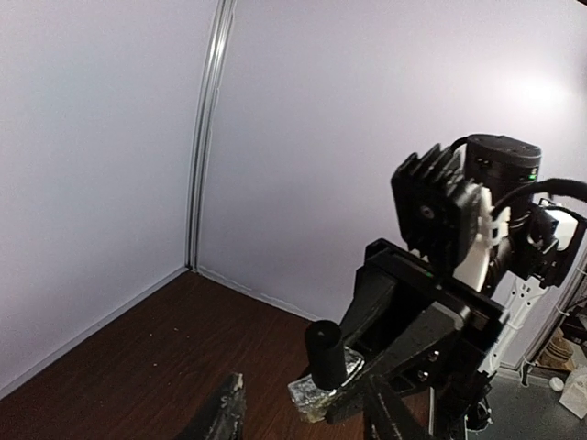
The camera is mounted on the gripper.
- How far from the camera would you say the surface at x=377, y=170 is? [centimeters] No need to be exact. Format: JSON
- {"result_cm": 65}
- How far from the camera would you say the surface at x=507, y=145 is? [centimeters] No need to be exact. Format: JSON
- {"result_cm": 18}
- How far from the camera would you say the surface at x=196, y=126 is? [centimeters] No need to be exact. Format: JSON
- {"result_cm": 75}
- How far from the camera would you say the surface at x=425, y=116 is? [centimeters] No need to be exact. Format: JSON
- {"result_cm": 59}
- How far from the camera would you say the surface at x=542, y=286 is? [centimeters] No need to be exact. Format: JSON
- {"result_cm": 39}
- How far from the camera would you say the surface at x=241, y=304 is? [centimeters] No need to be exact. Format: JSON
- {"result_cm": 76}
